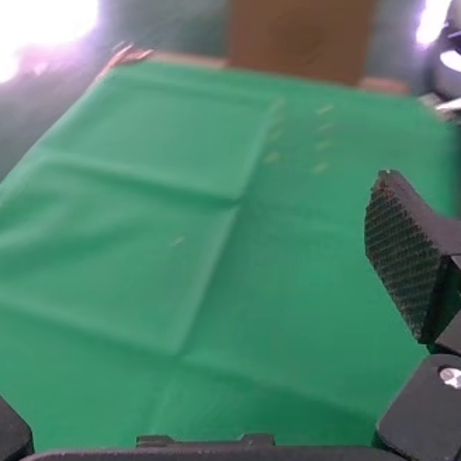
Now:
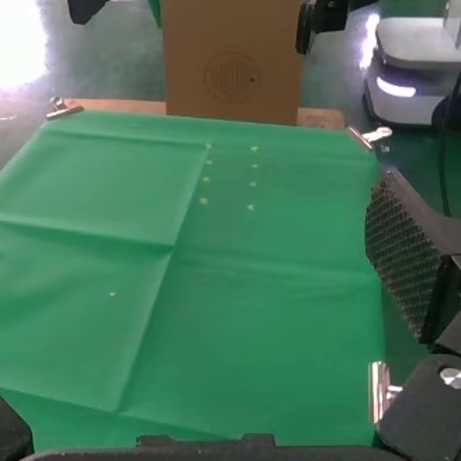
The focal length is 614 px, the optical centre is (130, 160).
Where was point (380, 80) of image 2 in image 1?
[447, 54]
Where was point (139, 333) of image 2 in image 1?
[203, 283]
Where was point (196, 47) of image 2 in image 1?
[262, 4]
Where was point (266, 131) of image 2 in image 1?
[336, 92]
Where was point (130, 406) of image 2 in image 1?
[193, 350]
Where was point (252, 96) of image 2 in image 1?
[315, 59]
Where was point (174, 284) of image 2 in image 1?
[239, 237]
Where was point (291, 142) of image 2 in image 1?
[362, 106]
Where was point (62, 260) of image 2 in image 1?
[126, 205]
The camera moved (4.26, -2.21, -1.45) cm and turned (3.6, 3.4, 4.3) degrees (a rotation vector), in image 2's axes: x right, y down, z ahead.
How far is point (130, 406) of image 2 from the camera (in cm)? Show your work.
In image 1: (193, 350)
Lens distortion: small
With the camera's turn undone = (193, 350) rotated by (-3.6, -3.4, -4.3) degrees = (173, 388)
Parallax in x = 173 - 130 = 43 px
Pixels from centre = 173 - 130 = 43 px
Depth = (focal length * move right - pixels from centre * move ahead) / parallax = (614 * 4.26 - 43 * (-1.45)) / 43 = (2615.64 - (-62.35)) / 43 = 2677.99 / 43 = 62.3 cm
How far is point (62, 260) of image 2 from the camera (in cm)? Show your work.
In image 1: (126, 205)
Lens distortion: small
With the camera's turn undone = (126, 205) rotated by (-3.6, -3.4, -4.3) degrees = (94, 246)
Parallax in x = 94 - 62 = 32 px
Pixels from centre = 94 - 130 = -36 px
Depth = (focal length * move right - pixels from centre * move ahead) / parallax = (614 * 4.26 - (-36) * (-1.45)) / 32 = (2615.64 - 52.2) / 32 = 2563.44 / 32 = 80.1 cm
